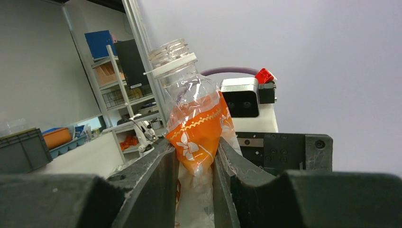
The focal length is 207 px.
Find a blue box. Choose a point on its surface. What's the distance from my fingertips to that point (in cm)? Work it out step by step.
Where the fingertips would meet: pixel (195, 139), depth: about 14.9 cm
Blue box: pixel (99, 43), depth: about 288.3 cm
Ahead = object depth - fingertip depth = 288.3 - 14.9 = 273.4 cm
Right of the fingertips: about -140.4 cm
Down from the fingertips: about -100.1 cm
Distance = sqrt(ahead^2 + right^2 + down^2) = sqrt(273.4^2 + (-140.4)^2 + (-100.1)^2) = 323.2 cm
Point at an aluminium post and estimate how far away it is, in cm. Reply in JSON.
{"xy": [142, 42], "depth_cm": 73.1}
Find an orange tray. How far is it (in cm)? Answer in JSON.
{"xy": [56, 138], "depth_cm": 217.0}
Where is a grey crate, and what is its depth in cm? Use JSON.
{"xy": [21, 152], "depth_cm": 175.2}
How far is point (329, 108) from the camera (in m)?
0.602
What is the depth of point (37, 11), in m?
2.824
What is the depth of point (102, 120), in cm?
317.1
